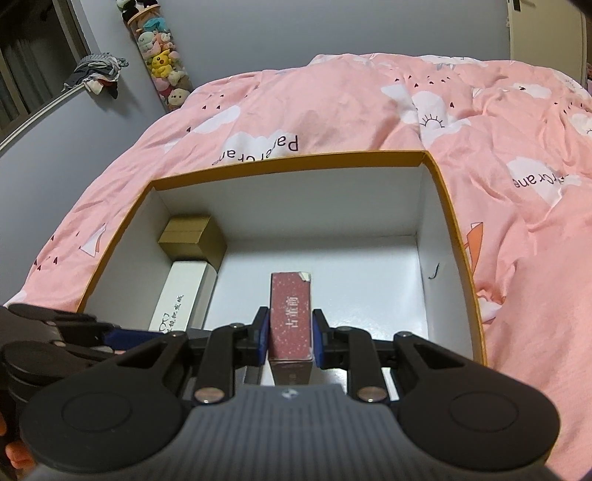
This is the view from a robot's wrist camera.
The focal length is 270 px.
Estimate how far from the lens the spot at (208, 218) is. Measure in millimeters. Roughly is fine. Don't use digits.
three hundred four millimetres
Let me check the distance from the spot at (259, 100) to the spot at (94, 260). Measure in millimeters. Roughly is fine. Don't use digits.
four hundred seven millimetres
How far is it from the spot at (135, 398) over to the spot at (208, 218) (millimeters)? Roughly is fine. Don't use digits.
two hundred seventy-one millimetres
